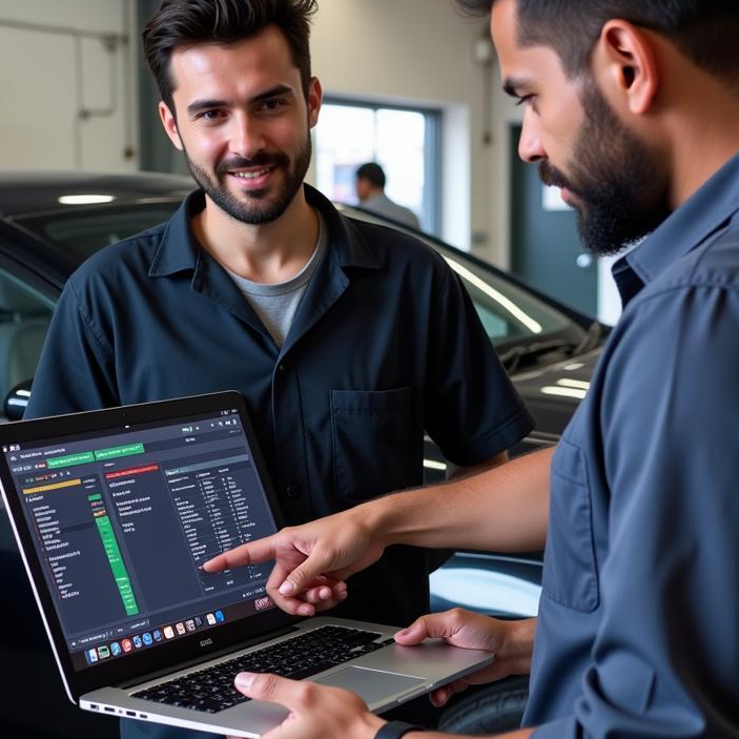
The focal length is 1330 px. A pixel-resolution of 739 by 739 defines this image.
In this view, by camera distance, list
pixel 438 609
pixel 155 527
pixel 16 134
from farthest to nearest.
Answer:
pixel 16 134
pixel 438 609
pixel 155 527

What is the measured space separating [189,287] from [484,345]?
1.33 feet

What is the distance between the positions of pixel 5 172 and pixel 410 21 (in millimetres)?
10166

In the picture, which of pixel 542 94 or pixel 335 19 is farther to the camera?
pixel 335 19

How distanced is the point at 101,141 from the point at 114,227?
6992 millimetres

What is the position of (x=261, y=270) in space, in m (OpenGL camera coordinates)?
(-0.14, 0.13, -1.71)

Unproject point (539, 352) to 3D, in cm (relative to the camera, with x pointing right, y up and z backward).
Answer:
(39, 4, -300)

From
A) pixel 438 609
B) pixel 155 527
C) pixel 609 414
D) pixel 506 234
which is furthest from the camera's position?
pixel 506 234

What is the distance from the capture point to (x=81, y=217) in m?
2.72

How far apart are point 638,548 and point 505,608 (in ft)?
4.70

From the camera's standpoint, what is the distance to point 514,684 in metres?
2.20

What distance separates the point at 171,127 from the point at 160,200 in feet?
3.68

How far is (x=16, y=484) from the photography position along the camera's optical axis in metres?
1.41

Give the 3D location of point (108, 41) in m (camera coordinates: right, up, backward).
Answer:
(-1.86, 2.34, -9.48)

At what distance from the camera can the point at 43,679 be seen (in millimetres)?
2468

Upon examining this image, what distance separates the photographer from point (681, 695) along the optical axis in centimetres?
83

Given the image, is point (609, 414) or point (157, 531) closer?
point (609, 414)

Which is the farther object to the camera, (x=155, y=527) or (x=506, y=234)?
(x=506, y=234)

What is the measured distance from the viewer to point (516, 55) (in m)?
1.04

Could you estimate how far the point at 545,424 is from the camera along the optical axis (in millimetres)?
2465

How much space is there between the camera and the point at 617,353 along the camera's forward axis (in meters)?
0.92

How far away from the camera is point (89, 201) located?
280 cm

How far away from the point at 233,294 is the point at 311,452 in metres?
0.22
